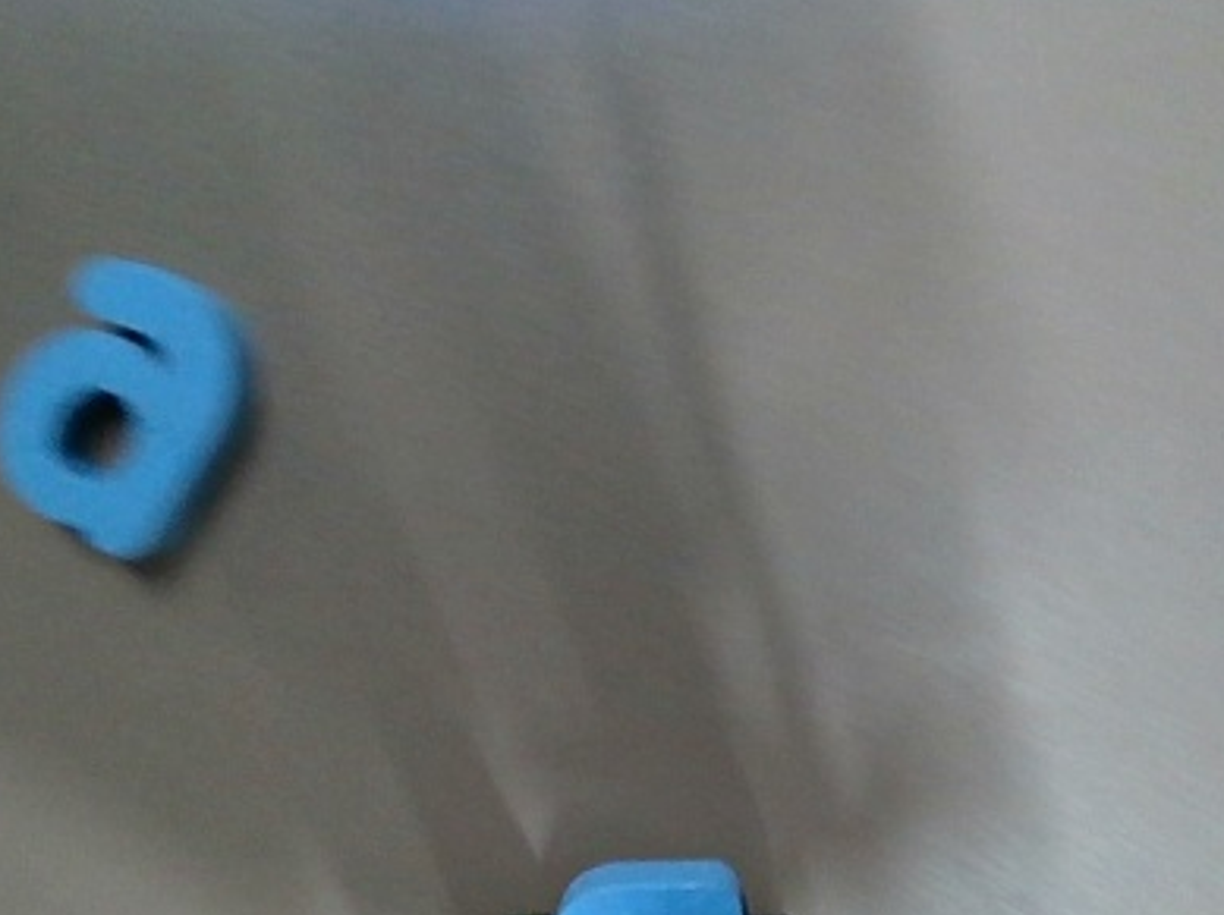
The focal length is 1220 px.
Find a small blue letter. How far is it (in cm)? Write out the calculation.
Position in the image: (165, 360)
Edge pixels: (60, 522), (189, 281)
Size in pixels = √((189 − 60)² + (522 − 281)²) = 273 px
Real size ≈ 3.3 cm
Depth = focal length × real size / size in pixels = 1220 × 3.3 / 273 = 14.7 cm
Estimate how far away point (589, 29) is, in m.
0.15
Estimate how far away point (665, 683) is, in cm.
15.8
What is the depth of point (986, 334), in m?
0.15
